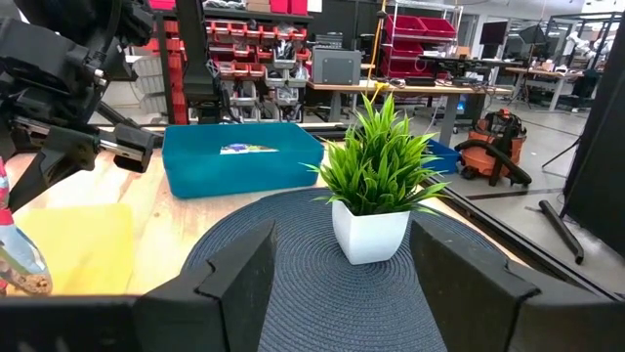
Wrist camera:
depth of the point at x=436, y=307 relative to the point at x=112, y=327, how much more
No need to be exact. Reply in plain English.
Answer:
It's 5 centimetres farther away.
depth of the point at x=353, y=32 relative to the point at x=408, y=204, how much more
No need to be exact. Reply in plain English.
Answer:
It's 319 centimetres farther away.
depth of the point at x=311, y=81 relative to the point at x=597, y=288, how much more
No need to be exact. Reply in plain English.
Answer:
It's 192 centimetres farther away.
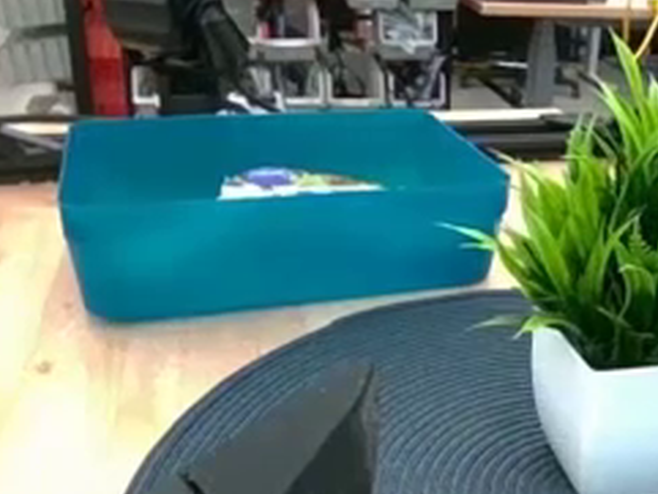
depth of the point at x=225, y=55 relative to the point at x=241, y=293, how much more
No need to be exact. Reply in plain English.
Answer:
It's 21 centimetres farther away.
